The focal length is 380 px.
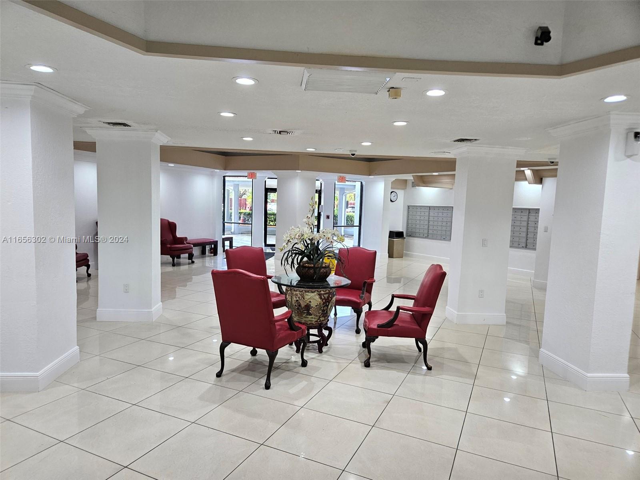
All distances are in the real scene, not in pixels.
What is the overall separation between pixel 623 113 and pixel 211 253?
10.9 m

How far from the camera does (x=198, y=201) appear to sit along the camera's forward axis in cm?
1201

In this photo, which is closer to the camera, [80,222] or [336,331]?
[336,331]

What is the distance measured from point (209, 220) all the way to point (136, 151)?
7.36 m

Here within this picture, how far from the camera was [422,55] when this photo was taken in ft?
8.15

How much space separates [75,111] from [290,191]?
6.78 meters

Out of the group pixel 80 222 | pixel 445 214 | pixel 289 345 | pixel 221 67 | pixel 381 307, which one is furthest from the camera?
pixel 445 214

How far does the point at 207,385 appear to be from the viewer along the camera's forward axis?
366cm

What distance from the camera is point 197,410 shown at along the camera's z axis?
319 cm

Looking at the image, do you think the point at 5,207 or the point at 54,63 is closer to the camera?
the point at 54,63

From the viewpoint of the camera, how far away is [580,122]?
3.77 m

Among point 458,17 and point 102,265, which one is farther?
point 102,265

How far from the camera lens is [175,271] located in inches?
376

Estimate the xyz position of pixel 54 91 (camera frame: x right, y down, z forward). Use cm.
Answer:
(-232, -130, 337)

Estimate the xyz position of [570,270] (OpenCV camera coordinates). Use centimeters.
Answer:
(265, 32, 406)

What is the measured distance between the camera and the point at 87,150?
26.9 ft

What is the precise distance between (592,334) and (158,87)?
15.1 feet

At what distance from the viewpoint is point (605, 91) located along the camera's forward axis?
286cm

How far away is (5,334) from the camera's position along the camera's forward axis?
3412 millimetres

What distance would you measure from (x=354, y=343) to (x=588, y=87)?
11.8ft

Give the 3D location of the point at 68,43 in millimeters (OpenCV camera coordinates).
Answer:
(-1515, -1183, 2314)

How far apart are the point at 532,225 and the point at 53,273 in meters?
10.4

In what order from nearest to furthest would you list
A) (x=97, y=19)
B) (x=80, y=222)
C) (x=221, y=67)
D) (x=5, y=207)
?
(x=97, y=19) < (x=221, y=67) < (x=5, y=207) < (x=80, y=222)
